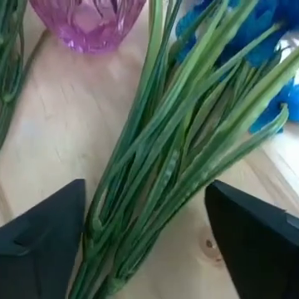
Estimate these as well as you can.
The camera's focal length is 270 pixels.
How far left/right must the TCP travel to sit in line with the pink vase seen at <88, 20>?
2.9cm to the left

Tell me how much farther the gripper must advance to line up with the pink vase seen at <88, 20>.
4.4cm

